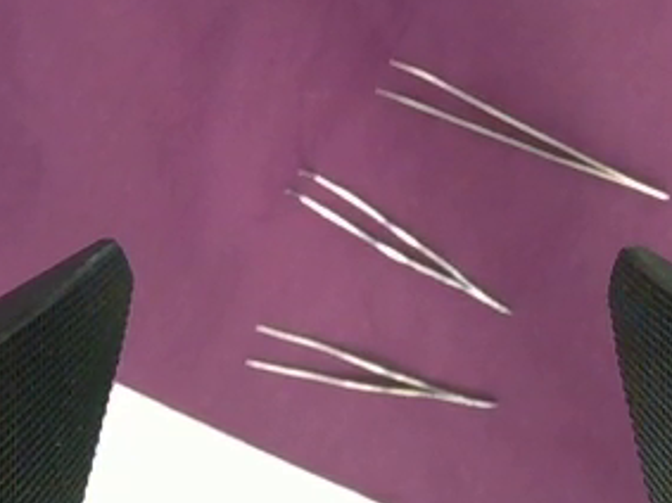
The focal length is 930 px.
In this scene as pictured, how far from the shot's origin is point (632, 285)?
0.137m

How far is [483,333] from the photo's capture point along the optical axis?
0.370 m

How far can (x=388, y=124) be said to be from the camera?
0.334m

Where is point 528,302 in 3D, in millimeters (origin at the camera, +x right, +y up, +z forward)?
(76, -20, 366)

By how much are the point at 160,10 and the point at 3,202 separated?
3.62 inches

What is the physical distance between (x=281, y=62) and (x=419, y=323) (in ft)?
0.382

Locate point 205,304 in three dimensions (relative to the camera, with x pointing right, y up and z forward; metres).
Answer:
(-0.049, -0.020, 0.360)

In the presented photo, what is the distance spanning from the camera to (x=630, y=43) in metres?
0.325

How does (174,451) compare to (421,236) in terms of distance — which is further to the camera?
(174,451)

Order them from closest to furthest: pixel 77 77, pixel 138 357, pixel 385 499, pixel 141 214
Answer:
pixel 77 77 < pixel 141 214 < pixel 138 357 < pixel 385 499

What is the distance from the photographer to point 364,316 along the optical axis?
36.5 cm

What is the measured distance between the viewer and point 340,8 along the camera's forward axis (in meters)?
0.316

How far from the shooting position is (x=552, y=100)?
0.333m

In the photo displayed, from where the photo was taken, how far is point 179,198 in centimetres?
34.2

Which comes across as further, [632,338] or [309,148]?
[309,148]

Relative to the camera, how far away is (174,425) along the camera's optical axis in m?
0.382

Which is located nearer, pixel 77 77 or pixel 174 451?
pixel 77 77

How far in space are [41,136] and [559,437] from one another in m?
0.238

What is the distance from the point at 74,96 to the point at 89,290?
210 mm

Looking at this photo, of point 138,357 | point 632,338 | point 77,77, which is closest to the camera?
point 632,338

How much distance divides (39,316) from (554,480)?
326 millimetres

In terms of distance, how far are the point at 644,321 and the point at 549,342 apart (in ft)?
0.811

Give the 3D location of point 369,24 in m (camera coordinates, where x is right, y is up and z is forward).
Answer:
(0.012, 0.080, 0.319)
